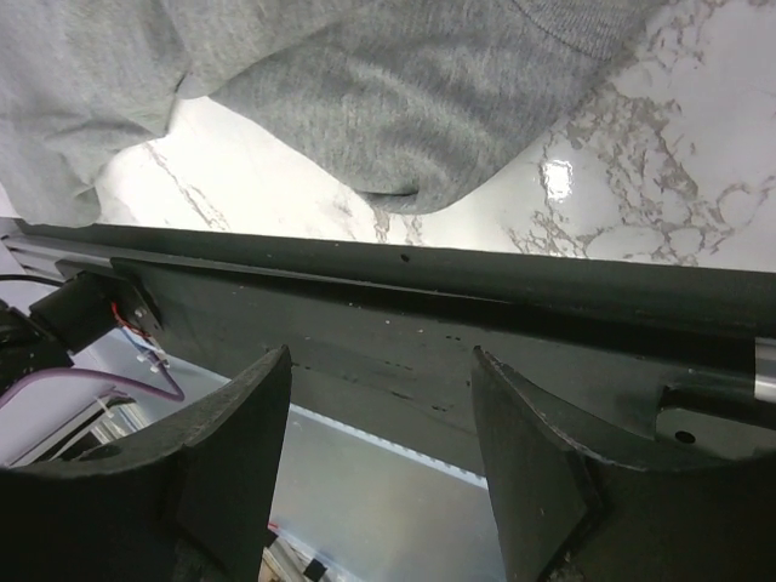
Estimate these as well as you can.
In this image, the cloth seen at (410, 97) sits on the gripper's right.
The remaining forward travel before the fingers are even with the cloth seen at (410, 97) is 2.5 in.
